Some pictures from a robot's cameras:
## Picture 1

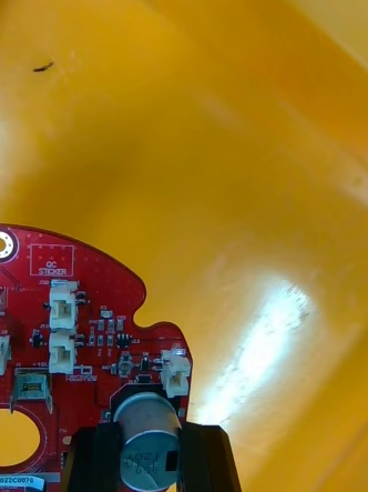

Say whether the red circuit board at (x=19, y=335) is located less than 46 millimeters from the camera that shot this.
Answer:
no
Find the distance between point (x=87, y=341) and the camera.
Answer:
110 millimeters
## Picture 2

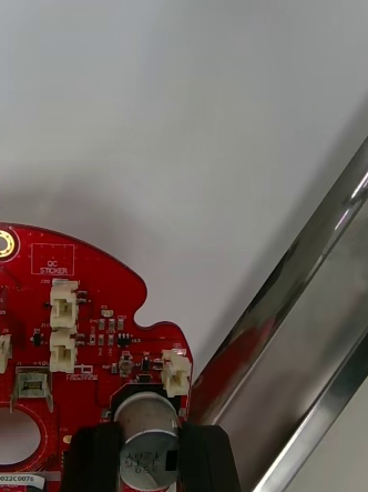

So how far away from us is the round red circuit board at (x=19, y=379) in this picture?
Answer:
105 millimeters
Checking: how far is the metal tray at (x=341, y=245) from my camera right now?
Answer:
136 millimeters
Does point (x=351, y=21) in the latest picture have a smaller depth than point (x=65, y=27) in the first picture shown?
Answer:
yes
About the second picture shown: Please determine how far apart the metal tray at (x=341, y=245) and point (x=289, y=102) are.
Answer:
46 millimeters
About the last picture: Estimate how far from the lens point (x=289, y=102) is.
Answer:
131 millimeters
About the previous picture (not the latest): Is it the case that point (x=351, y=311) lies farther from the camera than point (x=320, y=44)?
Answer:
yes
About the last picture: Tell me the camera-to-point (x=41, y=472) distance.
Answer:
113 millimeters
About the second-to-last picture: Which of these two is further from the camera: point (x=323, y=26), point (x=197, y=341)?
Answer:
point (x=197, y=341)
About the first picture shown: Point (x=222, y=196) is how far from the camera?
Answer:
188 millimeters
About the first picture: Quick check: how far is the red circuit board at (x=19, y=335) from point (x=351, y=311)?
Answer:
170 millimeters
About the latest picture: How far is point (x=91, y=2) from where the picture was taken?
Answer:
108 millimeters
